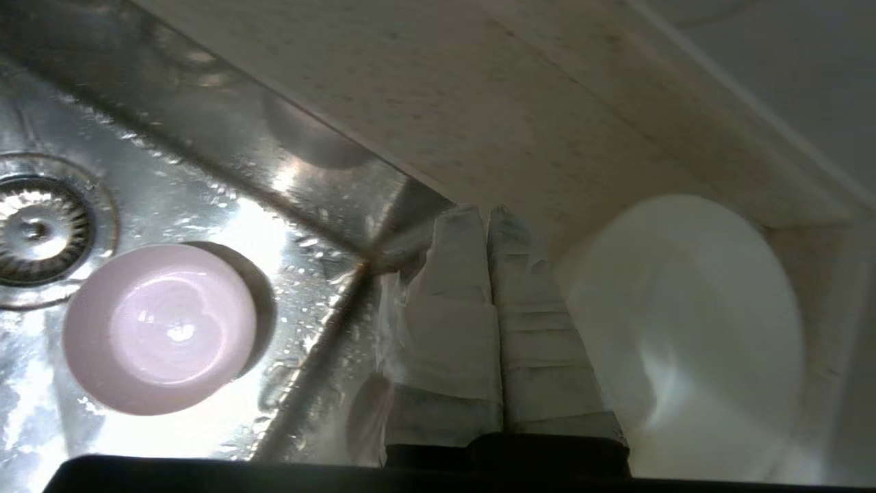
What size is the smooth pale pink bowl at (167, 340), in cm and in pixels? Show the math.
Physical size ≈ 13.1 cm
Edges: (110, 261), (207, 395)
Size in pixels = sqrt((207 - 110)^2 + (395 - 261)^2) = 165 px
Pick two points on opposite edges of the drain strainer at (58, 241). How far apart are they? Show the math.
Physical size ≈ 11.0 cm
Edges: (58, 159), (58, 300)
Size in pixels = 300 - 159 = 141 px
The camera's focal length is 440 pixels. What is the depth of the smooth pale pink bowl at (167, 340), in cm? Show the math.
Depth = focal length * physical size / size in pixels = 440 * 13.1 / 165 = 34.9 cm
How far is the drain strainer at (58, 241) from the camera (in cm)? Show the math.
Depth = focal length * physical size / size in pixels = 440 * 11.0 / 141 = 34.3 cm
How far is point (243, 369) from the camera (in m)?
0.360
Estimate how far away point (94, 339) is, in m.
0.336
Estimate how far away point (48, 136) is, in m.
0.343
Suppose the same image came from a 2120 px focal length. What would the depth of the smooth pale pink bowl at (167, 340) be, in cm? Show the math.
Depth = focal length * physical size / size in pixels = 2120 * 13.1 / 165 = 168.3 cm
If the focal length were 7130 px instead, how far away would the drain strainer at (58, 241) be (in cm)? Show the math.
Depth = focal length * physical size / size in pixels = 7130 * 11.0 / 141 = 556.2 cm
